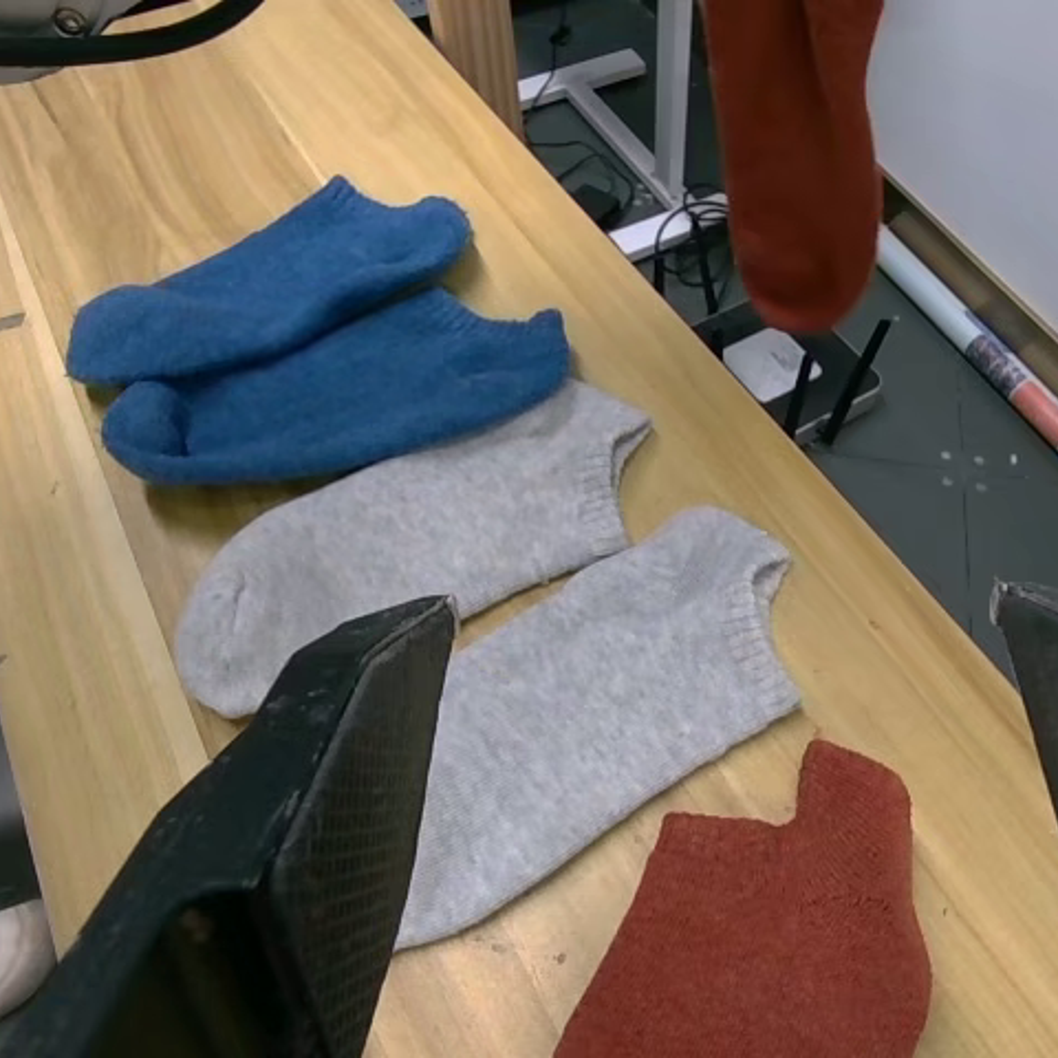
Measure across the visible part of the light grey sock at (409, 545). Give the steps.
Actual span ≈ 18.2 cm
Opposite edges: (176, 649), (638, 444)
Apparent span = √((638 - 176)² + (649 - 444)²) = 505 px
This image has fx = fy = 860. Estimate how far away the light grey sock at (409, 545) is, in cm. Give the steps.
Distance from the camera = focal length × actual span / apparent span = 860 × 18.2 / 505 = 31.0 cm
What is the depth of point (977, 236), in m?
1.210
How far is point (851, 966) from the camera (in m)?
0.231
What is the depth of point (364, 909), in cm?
7.3
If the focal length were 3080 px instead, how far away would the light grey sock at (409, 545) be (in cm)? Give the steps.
Distance from the camera = focal length × actual span / apparent span = 3080 × 18.2 / 505 = 111.0 cm
